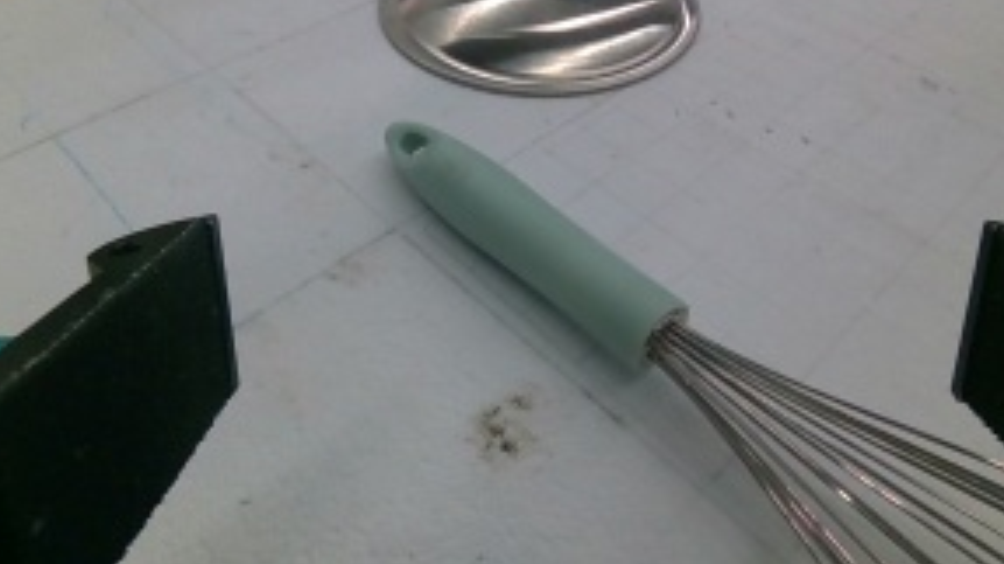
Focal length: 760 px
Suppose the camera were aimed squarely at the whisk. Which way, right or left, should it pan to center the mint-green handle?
left
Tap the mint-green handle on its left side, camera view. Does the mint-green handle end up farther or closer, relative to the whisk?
closer
